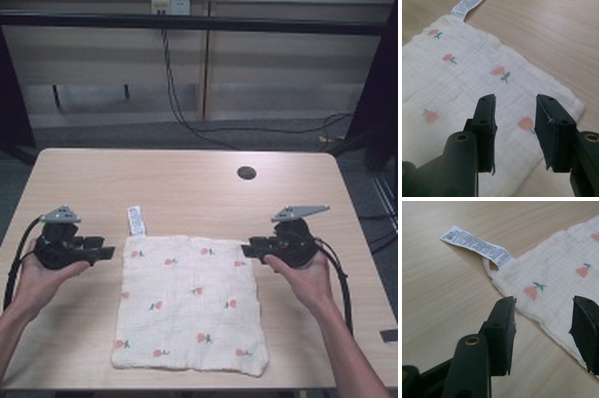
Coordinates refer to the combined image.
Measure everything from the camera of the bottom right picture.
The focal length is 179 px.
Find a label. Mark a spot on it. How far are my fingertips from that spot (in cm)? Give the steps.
Where the fingertips would meet: at (542, 311), depth ≈ 11.4 cm
Label: at (477, 244), depth ≈ 21.8 cm
Forward = object depth - fingertip depth = 21.8 - 11.4 = 10.4 cm
Right of the fingertips ≈ -7.1 cm
Down from the fingertips ≈ -7.6 cm
Distance = √(forward² + right² + down²) = √(10.4² + (-7.1)² + (-7.6)²) = 14.7 cm
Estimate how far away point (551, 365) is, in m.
0.16
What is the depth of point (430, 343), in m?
0.15
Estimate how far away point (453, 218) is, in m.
0.24
